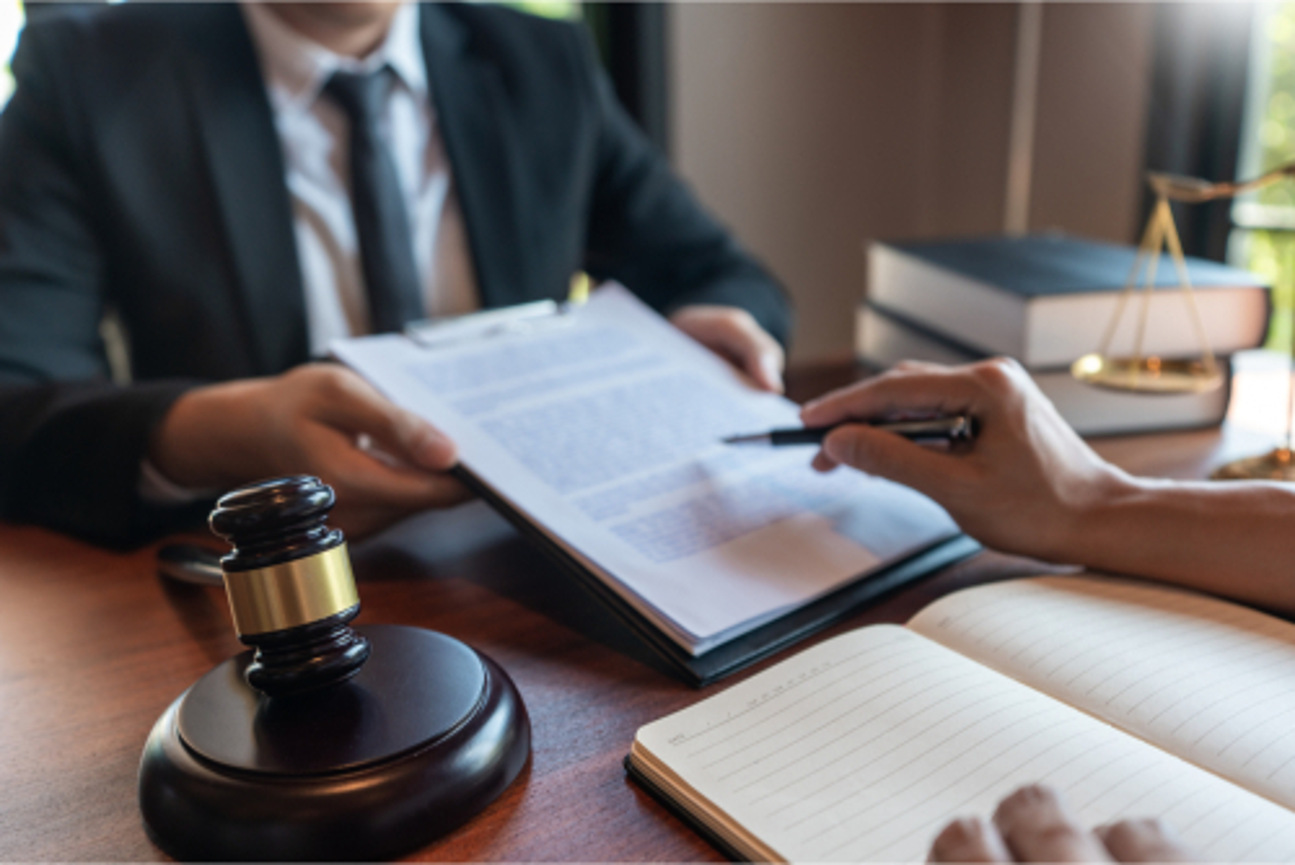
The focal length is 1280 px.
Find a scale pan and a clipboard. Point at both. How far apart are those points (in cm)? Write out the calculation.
Scale pan: pixel (1146, 374), depth ≈ 82.8 cm
Clipboard: pixel (609, 596), depth ≈ 60.0 cm
Difference in the image plane ≈ 36.0 cm
Depth difference = 82.8 - 60.0 = 22.8 cm
Straight-line distance = √(difference in the image plane² + depth difference²) = √(36.0² + 22.8²) = 42.6 cm
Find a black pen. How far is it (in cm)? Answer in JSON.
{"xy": [892, 426], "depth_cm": 66.7}
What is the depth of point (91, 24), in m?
1.030
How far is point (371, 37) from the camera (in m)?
1.107
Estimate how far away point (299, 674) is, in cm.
48.5
